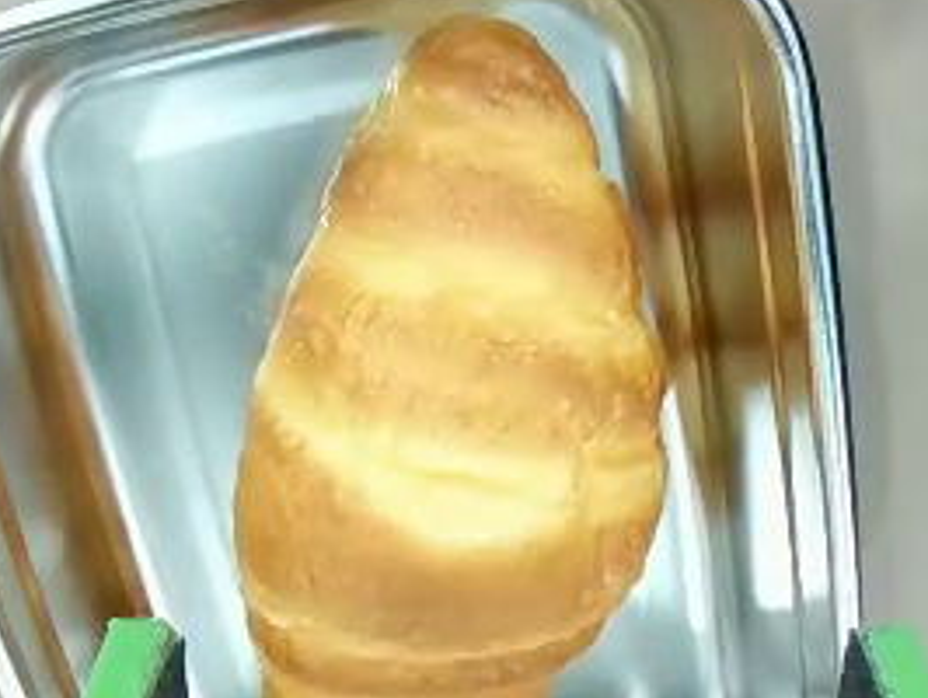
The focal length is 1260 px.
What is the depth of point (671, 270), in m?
0.220
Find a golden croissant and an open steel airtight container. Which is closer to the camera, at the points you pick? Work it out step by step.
Golden croissant: pixel (451, 424), depth ≈ 17.6 cm
Open steel airtight container: pixel (75, 263), depth ≈ 20.5 cm
Depths: 17.6 < 20.5
Answer: golden croissant
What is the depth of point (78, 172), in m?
0.201
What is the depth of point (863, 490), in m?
0.243
